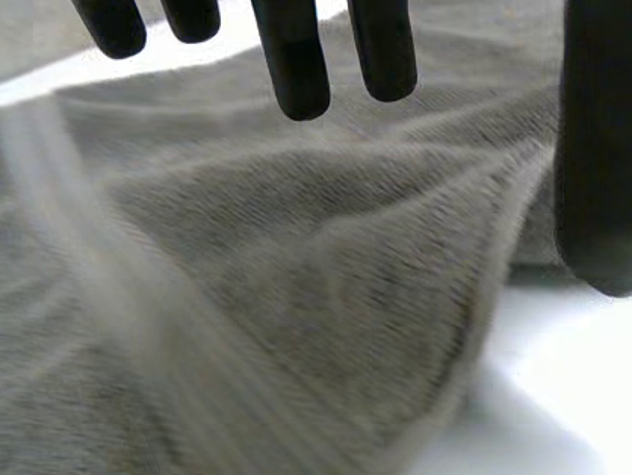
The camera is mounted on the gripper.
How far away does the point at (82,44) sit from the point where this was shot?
From the viewpoint of this photo, the point at (82,44) is 695 millimetres away.
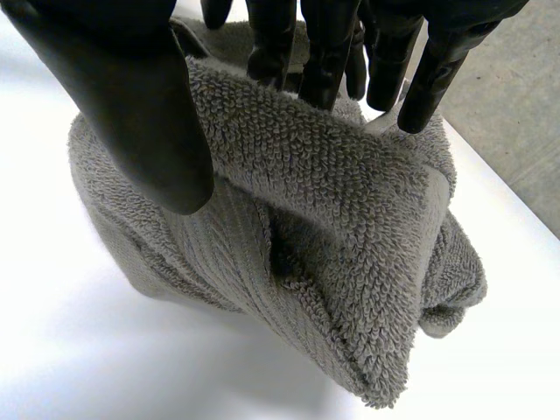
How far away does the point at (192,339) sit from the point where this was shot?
From the viewpoint of this photo, the point at (192,339) is 233 millimetres away.
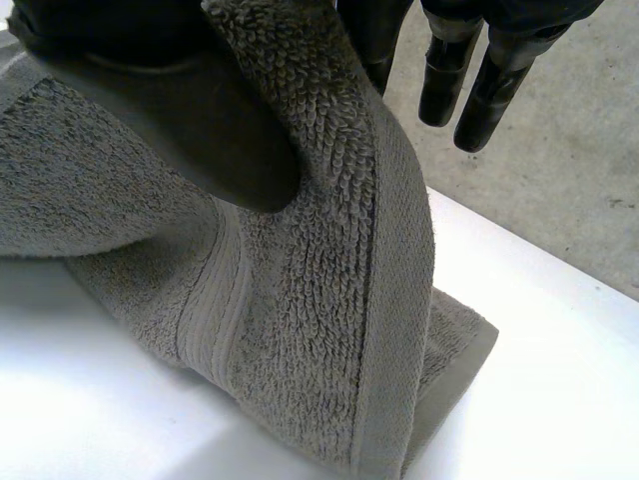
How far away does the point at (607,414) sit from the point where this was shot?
From the viewpoint of this photo, the point at (607,414) is 349 millimetres away.
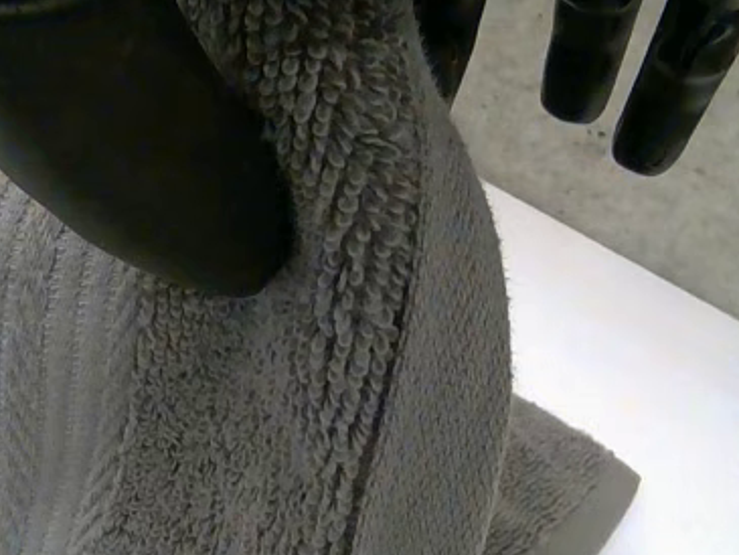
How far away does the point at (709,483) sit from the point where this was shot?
From the viewpoint of this photo, the point at (709,483) is 429 millimetres away.
